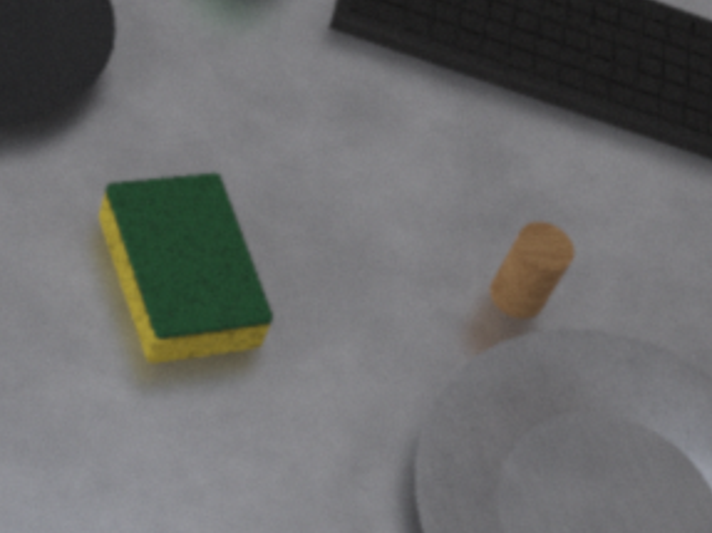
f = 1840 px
Estimate the distance from the camera to the cylinder near 532,268. Give it in centimeters.
112.3 cm
Tell me the distance from the viewpoint to the keyboard near 623,60. Give it in centimeters.
130.5 cm
Determine whether the spot at pixel 502,350 is located at a distance greater than 200 cm from the camera.
Nope
How far is the keyboard near 623,60 from the sponge near 184,266? Give it in centimeters.
39.7 cm
